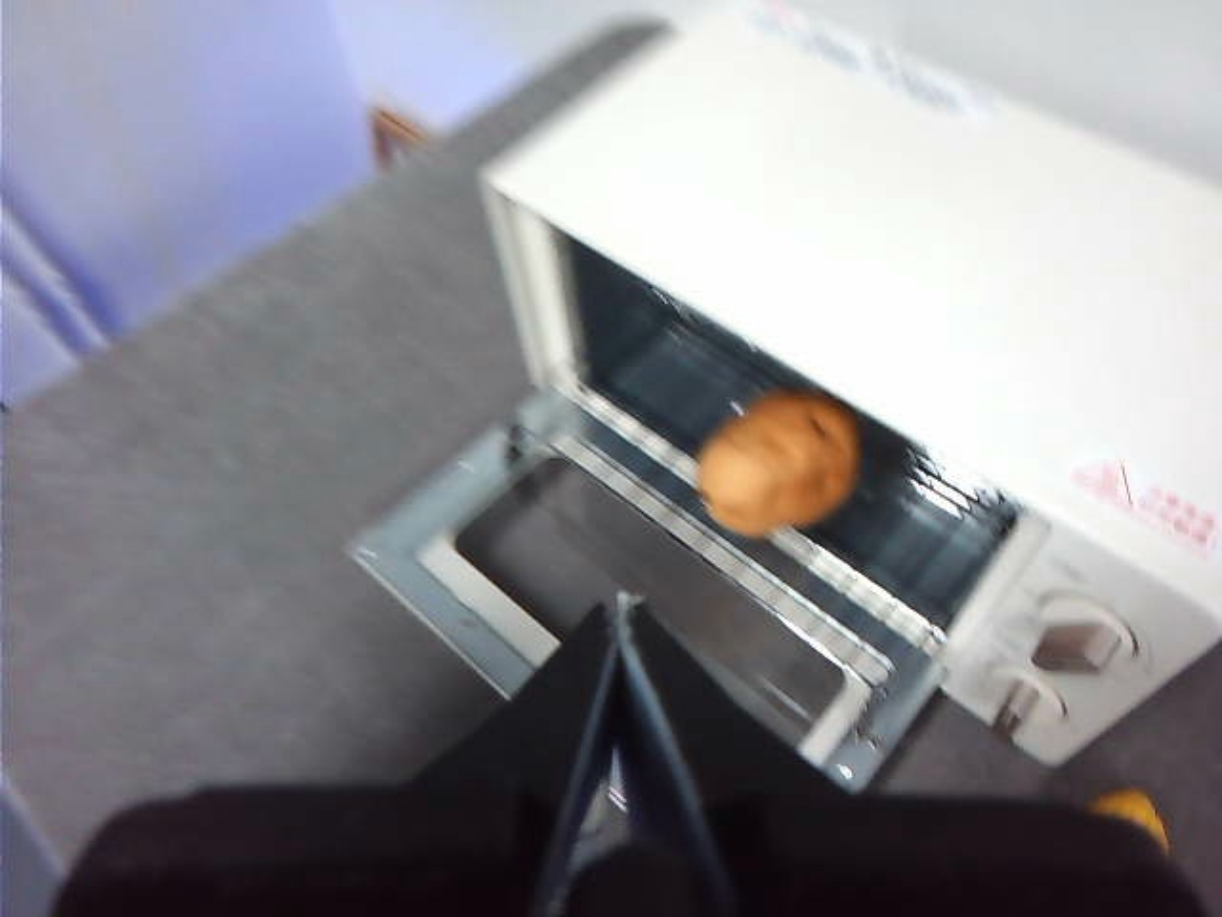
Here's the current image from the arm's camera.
How far is the orange-brown potato from where the picture was taken?
(A) 9.0 centimeters
(B) 18.9 centimeters
(C) 40.0 centimeters
(D) 84.4 centimeters

(C) 40.0 centimeters

Before I do anything, I need to know how wide the orange-brown potato is.
(A) 7.8 centimeters
(B) 15.6 centimeters

(A) 7.8 centimeters

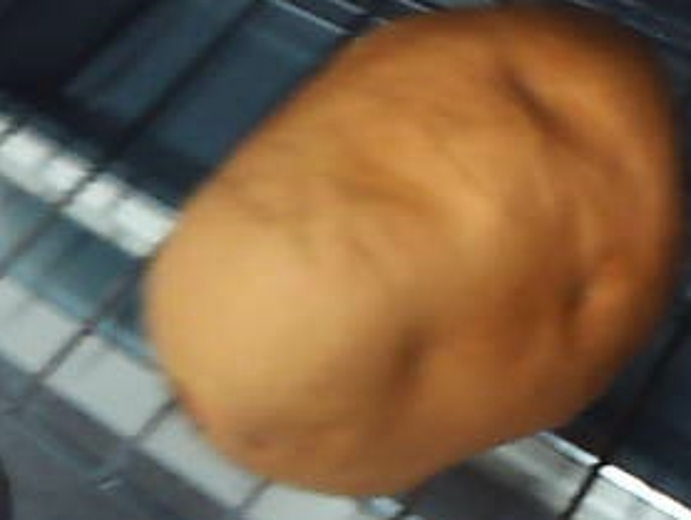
How far is the orange-brown potato from where the picture was taken?
(A) 21.8 centimeters
(B) 14.3 centimeters

(B) 14.3 centimeters

